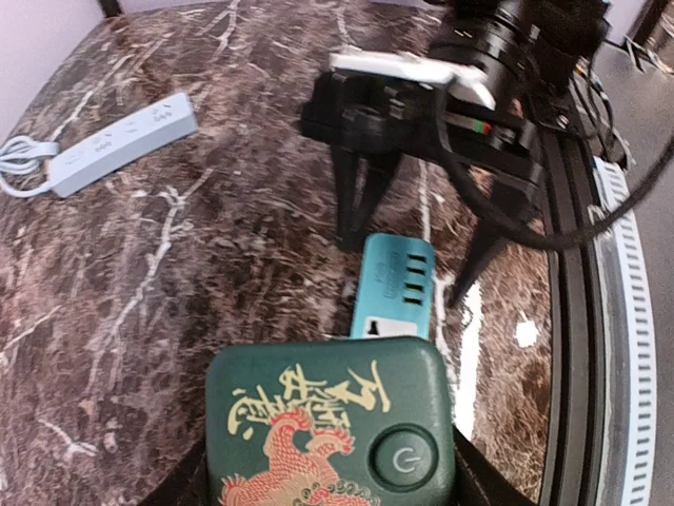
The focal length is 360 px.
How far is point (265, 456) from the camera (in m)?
0.067
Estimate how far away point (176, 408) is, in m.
0.233
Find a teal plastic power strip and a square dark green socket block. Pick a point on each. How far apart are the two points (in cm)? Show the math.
Teal plastic power strip: pixel (394, 300), depth: about 23.3 cm
Square dark green socket block: pixel (338, 422), depth: about 7.0 cm
Gap in the image plane: about 4.2 cm
Depth gap = 23.3 - 7.0 = 16.3 cm
Distance = sqrt(gap in the image plane^2 + depth gap^2) = sqrt(4.2^2 + 16.3^2) = 16.8 cm
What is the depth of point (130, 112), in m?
0.366
